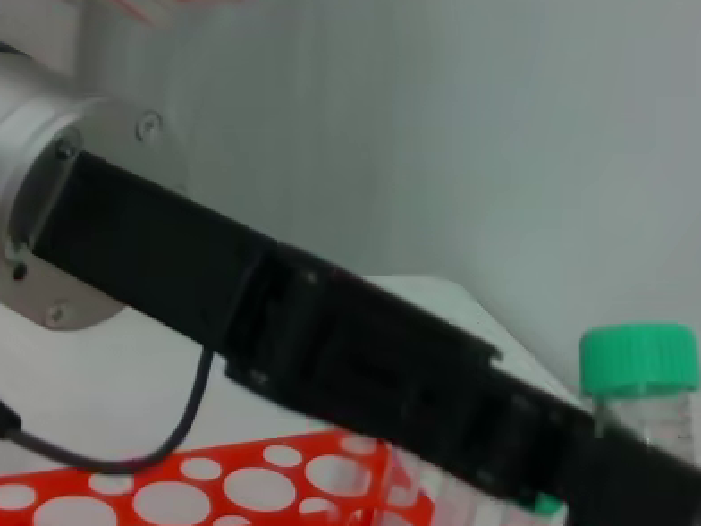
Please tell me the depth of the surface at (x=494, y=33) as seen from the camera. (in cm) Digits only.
74.9
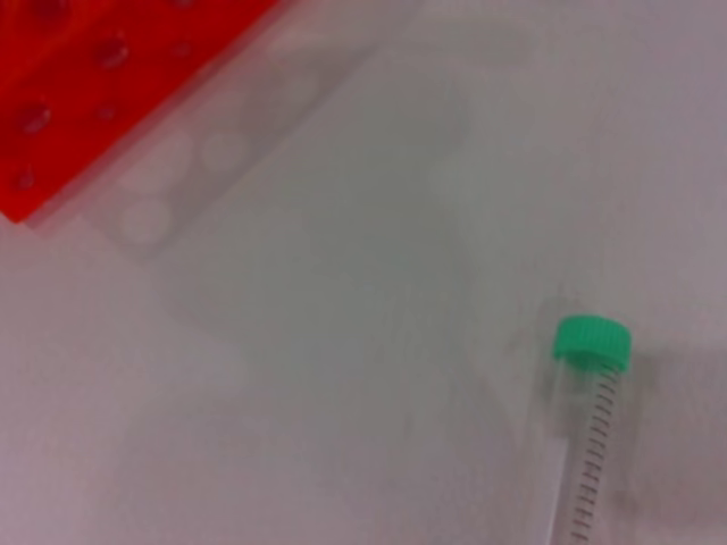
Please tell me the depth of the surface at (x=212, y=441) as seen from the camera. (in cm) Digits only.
22.2
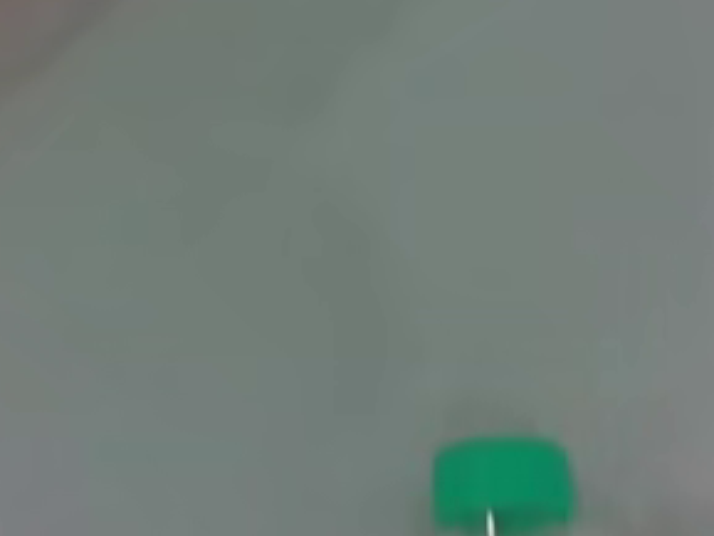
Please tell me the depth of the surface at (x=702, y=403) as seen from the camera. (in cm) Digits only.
27.1
